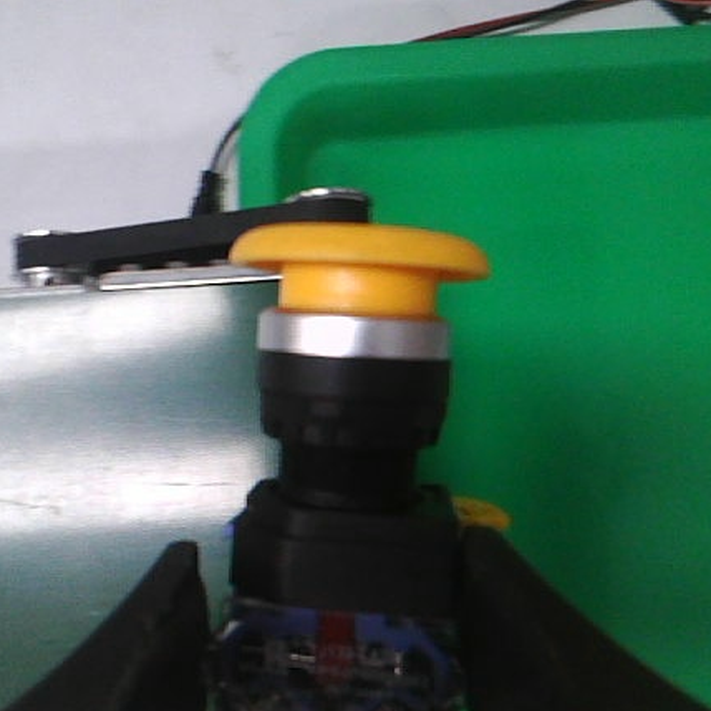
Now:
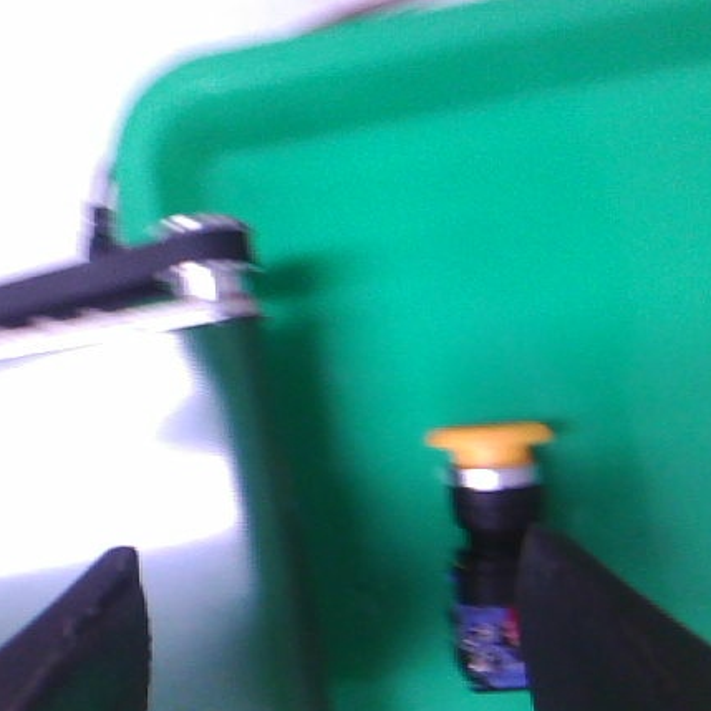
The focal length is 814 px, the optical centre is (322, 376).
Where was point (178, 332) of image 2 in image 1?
hidden
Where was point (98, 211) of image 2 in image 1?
[210, 177]
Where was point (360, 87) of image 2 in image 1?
[466, 95]
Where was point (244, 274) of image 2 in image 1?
hidden
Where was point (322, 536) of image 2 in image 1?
hidden
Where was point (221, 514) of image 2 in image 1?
hidden
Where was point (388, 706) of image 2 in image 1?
hidden
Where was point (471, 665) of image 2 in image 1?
hidden
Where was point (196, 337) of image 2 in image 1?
hidden
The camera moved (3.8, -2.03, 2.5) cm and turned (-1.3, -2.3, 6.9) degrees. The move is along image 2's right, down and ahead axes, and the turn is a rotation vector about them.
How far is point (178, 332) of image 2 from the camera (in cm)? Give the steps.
In image 1: hidden, so can't triangulate
Depth ≈ 21.4 cm
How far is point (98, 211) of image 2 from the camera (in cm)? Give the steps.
In image 1: (210, 177)
Lens distortion: small
Without the rotation = (210, 177) rotated by (1.3, 2.3, -6.9) degrees = (218, 171)
Disparity in x = 218 - 98 = 120 px
Pixels from centre = 218 - 322 = -104 px
Depth = (focal length × move right - pixels from centre × move ahead) / disparity = (814 × 3.8 - (-104) × 2.5) / 120 = (3093.2 - (-260)) / 120 = 3353.2 / 120 = 27.9 cm
